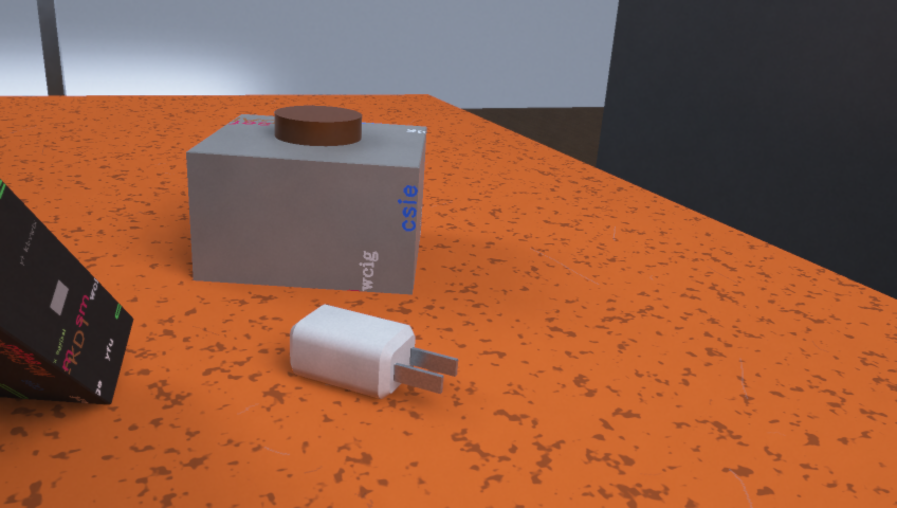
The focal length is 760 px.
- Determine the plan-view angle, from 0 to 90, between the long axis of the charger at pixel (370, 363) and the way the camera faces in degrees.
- 69°
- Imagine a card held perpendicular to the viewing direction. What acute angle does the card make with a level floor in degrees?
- 69°
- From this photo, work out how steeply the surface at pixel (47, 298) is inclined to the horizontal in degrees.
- 90°
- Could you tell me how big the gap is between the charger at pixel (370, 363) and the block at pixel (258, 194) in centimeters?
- 5.7 centimetres
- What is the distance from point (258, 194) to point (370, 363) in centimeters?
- 11.1 centimetres
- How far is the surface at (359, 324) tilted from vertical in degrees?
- 90°
